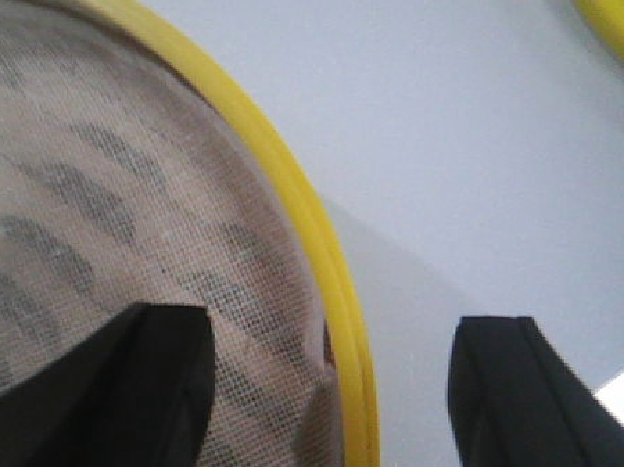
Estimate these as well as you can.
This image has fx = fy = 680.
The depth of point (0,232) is 21.9 cm.
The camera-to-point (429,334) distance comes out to 25.2 cm.
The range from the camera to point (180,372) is 9.7 cm.
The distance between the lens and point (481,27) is 26.9 cm.
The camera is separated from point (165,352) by 10.1 cm.
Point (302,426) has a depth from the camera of 19.7 cm.
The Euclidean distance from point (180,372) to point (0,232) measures 14.7 cm.
